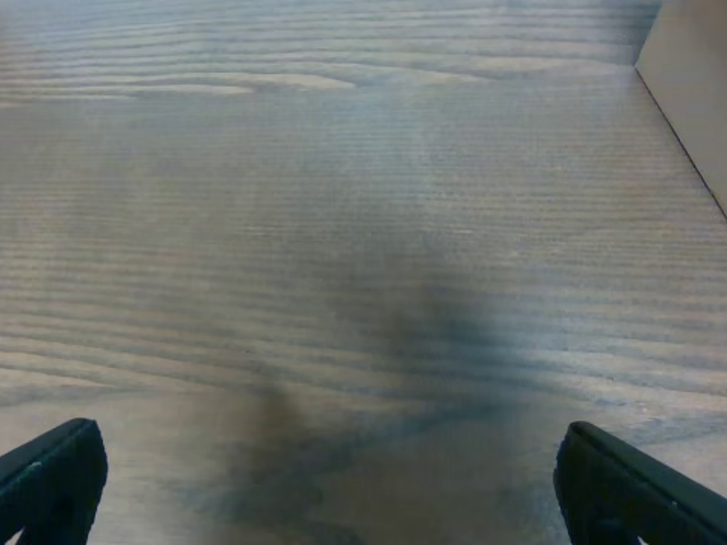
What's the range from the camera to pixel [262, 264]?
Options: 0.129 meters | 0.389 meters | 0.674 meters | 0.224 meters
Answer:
0.224 meters
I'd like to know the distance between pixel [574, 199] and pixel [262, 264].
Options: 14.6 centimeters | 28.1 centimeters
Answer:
14.6 centimeters
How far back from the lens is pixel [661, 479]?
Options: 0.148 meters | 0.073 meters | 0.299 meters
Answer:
0.073 meters
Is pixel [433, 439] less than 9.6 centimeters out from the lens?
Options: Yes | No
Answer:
No
